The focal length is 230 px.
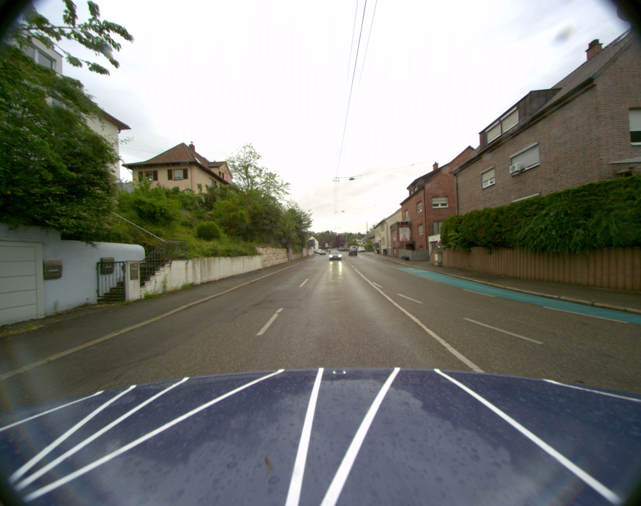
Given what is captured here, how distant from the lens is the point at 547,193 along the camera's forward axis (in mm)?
12092

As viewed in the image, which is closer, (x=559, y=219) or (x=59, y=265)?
(x=59, y=265)

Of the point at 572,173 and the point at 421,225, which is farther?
the point at 421,225

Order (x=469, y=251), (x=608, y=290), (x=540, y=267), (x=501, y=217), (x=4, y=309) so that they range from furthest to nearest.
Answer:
(x=469, y=251) > (x=501, y=217) > (x=540, y=267) > (x=608, y=290) > (x=4, y=309)

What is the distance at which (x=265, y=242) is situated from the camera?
2683 cm

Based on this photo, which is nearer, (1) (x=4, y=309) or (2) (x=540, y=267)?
(1) (x=4, y=309)

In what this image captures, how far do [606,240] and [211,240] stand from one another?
19.3 meters

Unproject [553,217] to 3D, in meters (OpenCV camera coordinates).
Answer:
(9.44, -1.55, 9.17)

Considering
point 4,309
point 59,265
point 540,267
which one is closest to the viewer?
point 4,309

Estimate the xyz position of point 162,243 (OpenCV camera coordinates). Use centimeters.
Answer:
(-783, -61, 1107)

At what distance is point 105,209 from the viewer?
7.13 m

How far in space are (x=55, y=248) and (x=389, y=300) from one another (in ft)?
34.7

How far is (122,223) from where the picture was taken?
11280mm

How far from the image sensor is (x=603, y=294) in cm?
812

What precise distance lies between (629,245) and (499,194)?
8.87 meters

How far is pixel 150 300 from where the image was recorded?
28.3 ft

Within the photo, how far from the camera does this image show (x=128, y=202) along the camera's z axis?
11314 millimetres

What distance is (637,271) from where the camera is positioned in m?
7.74

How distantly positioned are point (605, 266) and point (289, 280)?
13760mm

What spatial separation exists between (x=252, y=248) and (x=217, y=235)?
13.3 feet

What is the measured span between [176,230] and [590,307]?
18921 millimetres

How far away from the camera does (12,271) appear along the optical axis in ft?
19.1

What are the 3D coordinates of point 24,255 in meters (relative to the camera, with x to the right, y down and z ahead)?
(-7.99, 0.01, 6.05)
